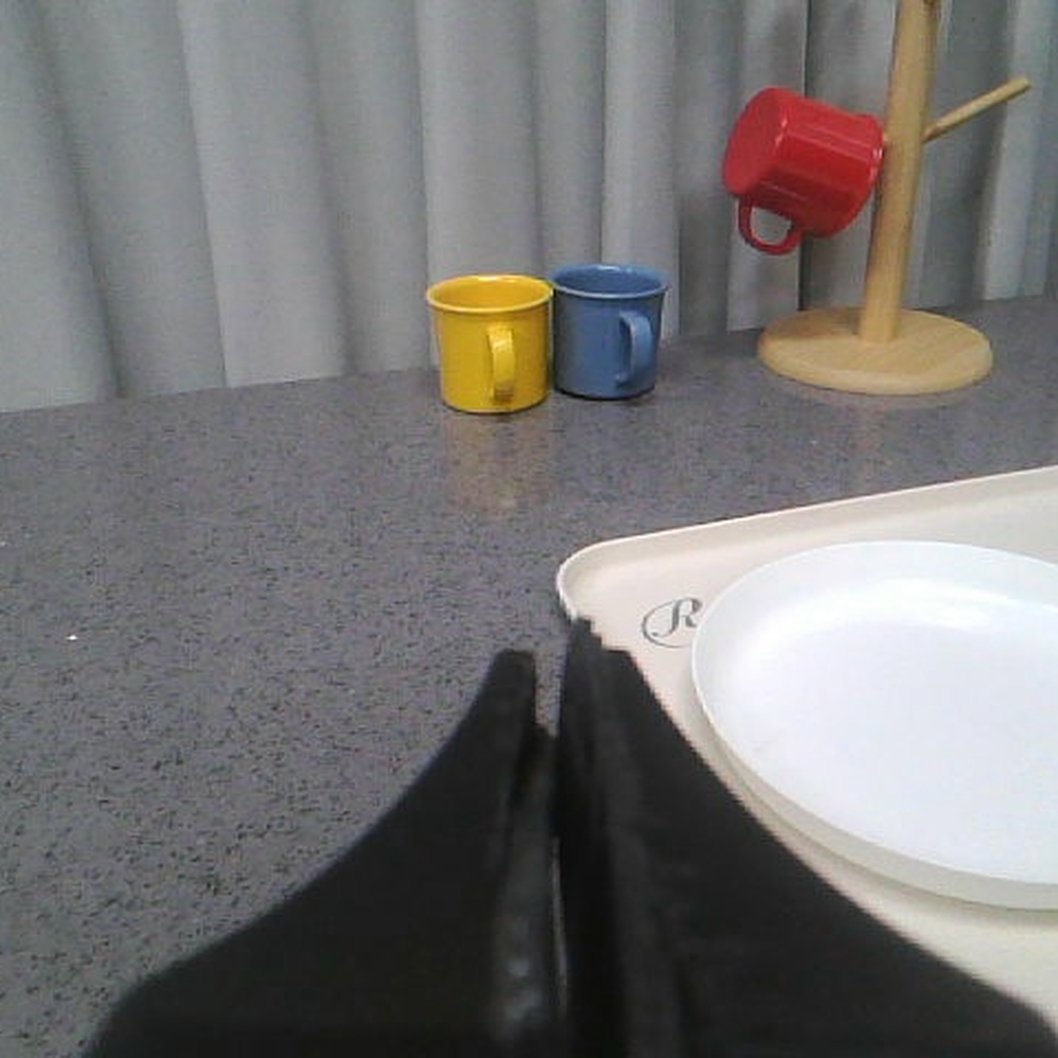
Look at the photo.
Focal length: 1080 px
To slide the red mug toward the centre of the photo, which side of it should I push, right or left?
right

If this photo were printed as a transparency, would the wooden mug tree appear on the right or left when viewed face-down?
left

